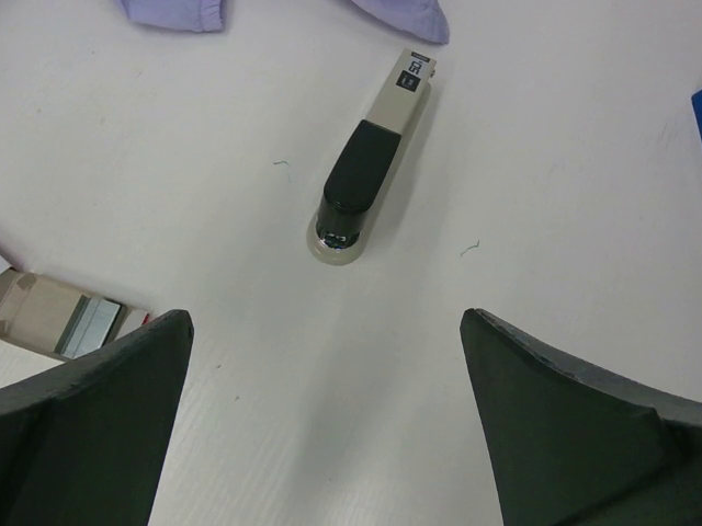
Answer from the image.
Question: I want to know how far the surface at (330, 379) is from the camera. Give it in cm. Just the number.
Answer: 27.0

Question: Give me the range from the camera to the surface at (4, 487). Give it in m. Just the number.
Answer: 0.062

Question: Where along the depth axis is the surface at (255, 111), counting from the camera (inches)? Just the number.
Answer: 12.8

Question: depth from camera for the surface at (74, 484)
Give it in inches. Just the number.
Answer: 3.1

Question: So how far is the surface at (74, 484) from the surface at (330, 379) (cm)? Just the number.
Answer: 19.6

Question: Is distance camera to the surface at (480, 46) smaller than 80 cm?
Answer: yes

